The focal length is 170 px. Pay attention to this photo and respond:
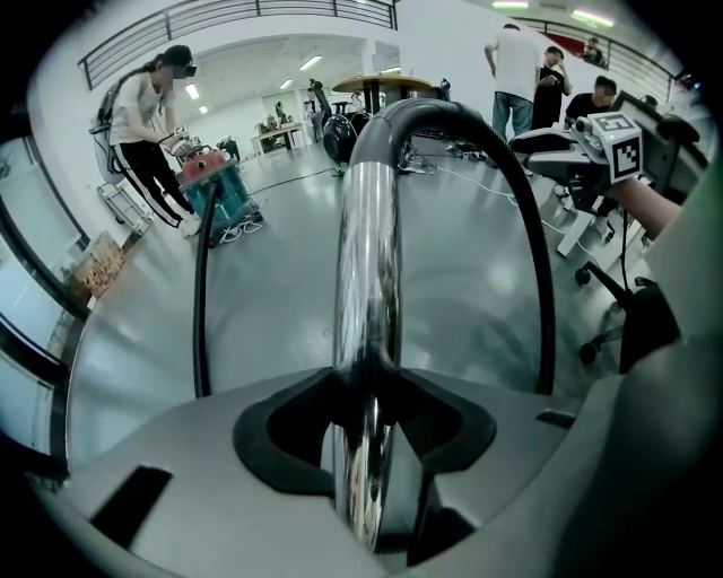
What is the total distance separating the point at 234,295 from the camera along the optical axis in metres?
0.512

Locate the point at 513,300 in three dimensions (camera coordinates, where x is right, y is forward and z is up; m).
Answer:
(0.455, 0.417, -0.044)

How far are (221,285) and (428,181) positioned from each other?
4.217 feet

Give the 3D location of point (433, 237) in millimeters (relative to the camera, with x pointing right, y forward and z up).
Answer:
(271, 615, 187)

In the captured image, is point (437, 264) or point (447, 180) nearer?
point (437, 264)

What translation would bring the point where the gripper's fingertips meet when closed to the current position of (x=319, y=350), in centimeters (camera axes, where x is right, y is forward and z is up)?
(-11.0, 27.6, -9.9)

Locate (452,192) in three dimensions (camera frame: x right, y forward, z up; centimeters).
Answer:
(53.9, 88.2, 56.3)

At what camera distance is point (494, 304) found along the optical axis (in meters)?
0.419

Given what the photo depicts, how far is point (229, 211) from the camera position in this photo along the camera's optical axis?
705 millimetres

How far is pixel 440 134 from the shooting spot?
244.1 centimetres

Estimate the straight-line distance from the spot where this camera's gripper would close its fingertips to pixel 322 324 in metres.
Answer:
0.339

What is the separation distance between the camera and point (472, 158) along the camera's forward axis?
1.439m

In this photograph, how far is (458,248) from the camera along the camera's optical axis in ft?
1.865

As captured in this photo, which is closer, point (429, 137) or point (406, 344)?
point (406, 344)

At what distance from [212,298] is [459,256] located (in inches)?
35.28

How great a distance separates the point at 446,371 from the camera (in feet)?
1.084

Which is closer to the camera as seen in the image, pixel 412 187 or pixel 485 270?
pixel 485 270

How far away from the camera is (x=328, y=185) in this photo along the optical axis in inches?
41.10

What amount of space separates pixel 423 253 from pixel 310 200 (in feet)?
2.397

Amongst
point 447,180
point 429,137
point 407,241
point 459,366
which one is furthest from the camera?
point 429,137

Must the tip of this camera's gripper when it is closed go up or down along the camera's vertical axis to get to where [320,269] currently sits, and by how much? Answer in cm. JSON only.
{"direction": "up", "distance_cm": 11.0}

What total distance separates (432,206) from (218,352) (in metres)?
1.034

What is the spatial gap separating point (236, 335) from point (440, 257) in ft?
2.224

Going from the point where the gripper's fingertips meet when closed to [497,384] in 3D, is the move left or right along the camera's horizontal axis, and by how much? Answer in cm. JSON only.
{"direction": "right", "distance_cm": 29.3}

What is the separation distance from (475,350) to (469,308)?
0.117 m

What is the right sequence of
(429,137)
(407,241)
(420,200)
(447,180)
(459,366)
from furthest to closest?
(429,137) > (447,180) > (420,200) > (407,241) > (459,366)

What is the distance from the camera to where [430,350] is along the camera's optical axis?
0.364m
